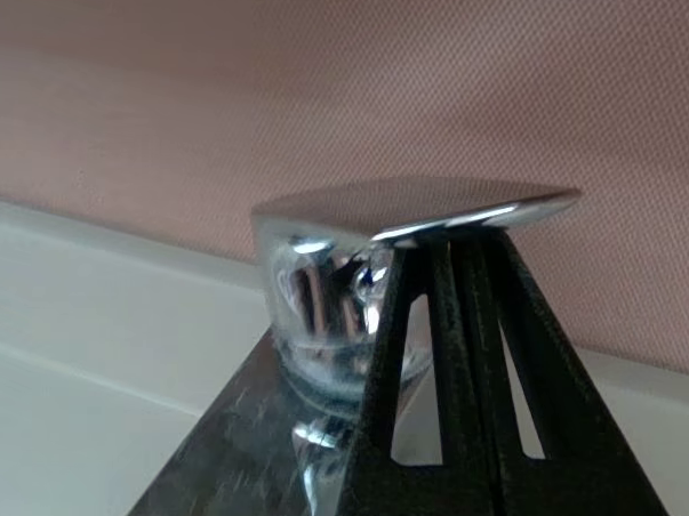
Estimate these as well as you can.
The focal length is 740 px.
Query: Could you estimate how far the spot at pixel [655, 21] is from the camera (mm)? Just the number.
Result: 179
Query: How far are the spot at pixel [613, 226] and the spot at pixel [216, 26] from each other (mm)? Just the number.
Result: 135
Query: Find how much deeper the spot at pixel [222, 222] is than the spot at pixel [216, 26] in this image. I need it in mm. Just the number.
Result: 45
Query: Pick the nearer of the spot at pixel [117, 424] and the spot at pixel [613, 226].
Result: spot at pixel [613, 226]
